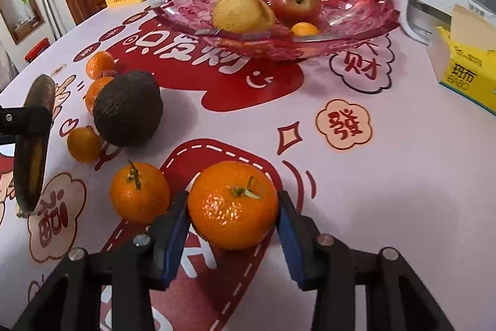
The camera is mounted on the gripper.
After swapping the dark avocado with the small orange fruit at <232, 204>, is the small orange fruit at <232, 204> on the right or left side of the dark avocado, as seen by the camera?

left

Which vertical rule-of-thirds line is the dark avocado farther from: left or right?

right

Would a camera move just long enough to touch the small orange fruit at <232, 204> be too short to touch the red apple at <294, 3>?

yes

